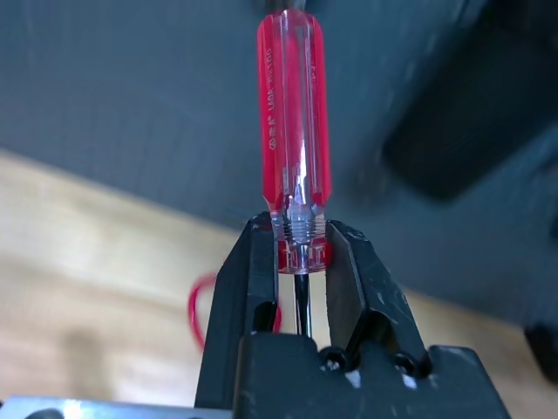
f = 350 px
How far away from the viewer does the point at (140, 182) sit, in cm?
About 33.7cm.
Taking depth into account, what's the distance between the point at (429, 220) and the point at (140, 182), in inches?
About 11.7in apart.
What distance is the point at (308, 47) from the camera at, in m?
Estimated at 0.116m.
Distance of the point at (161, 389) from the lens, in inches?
Its depth is about 10.4in.
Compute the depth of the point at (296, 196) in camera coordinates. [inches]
I'd estimate 4.4in.
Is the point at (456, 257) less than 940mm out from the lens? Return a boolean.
True
